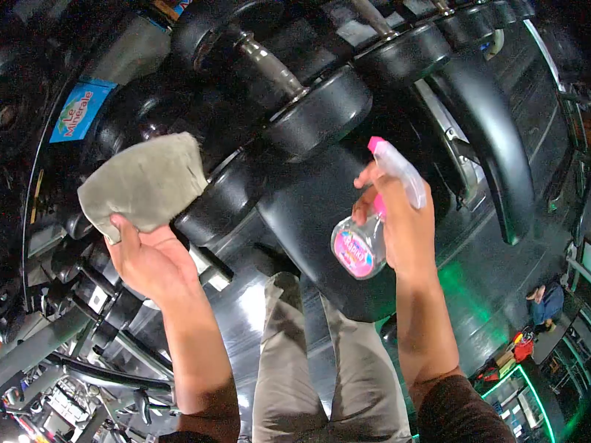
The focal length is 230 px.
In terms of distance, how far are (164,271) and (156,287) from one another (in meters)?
0.020

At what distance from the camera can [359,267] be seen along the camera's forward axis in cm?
29.7

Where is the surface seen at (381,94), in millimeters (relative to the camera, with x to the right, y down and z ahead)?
(310, -445, 665)

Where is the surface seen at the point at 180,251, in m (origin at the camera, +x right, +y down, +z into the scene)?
(-0.140, 0.036, 0.249)

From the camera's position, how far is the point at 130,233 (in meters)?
0.205

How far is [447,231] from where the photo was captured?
97.2cm

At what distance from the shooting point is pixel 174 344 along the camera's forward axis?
0.222 m

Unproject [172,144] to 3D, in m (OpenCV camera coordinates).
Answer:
(-0.145, -0.094, 0.232)

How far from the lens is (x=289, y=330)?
68.3cm

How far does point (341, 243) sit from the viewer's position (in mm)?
310

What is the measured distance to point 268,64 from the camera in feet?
0.904

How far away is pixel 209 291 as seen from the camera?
104.3 centimetres

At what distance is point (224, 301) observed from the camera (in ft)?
3.610
